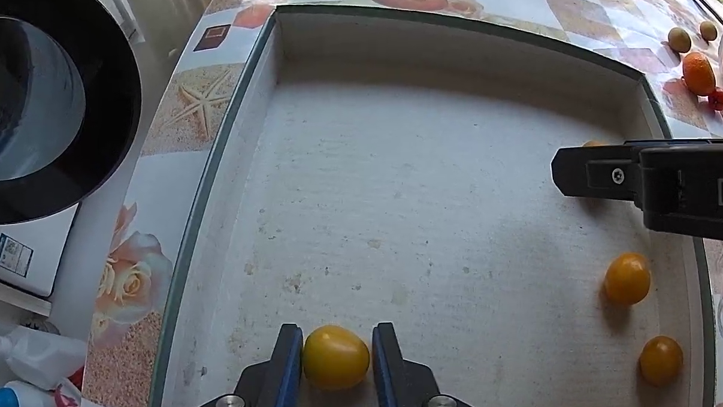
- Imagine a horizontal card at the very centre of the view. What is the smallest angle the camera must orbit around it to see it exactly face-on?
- 26°
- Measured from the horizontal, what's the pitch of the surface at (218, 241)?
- 87°
